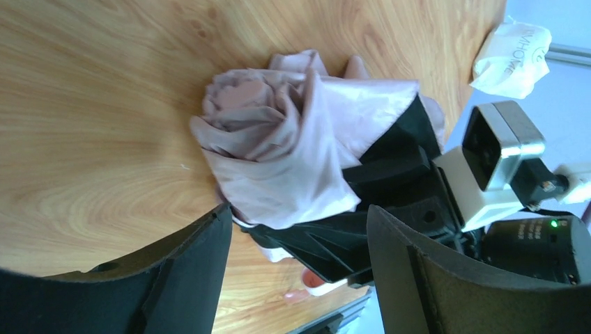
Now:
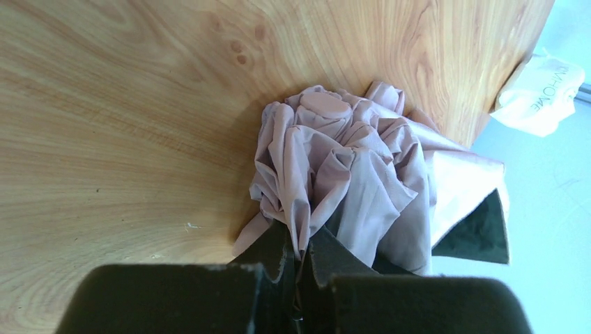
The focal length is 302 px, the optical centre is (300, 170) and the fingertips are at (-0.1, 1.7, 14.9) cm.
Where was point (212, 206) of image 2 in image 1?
[197, 151]
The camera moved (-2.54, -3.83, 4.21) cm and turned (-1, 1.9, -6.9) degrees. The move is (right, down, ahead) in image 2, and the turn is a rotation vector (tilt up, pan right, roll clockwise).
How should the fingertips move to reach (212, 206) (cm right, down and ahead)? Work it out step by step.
Match in image 1: (197, 151)
Lens distortion: small
Without the rotation = (197, 151) rotated by (1, -1.9, 6.9) degrees = (189, 132)
Parallax in y = 132 − 206 = -74 px
Pixels from centre = 132 − 170 = -38 px
Depth = (focal length × move down − pixels from centre × move ahead) / parallax = (302 × (-3.83) − (-38) × 4.21) / (-74) = (-1156.66 − (-159.98)) / (-74) = -996.68 / (-74) = 13.5 cm
Right of the camera = (x − centre x) × depth / focal length = (212 − 300) × 13.5 / 302 = -3.9 cm
Down from the camera = (y − centre y) × depth / focal length = (206 − 170) × 13.5 / 302 = 1.6 cm
Offset = (right, down, depth) − fingertips = (-3.9, 1.6, 13.5) − (-0.1, 1.7, 14.9) = (-3.8, -0.1, -1.4) cm
Would the fingertips close on that exact spot? maybe
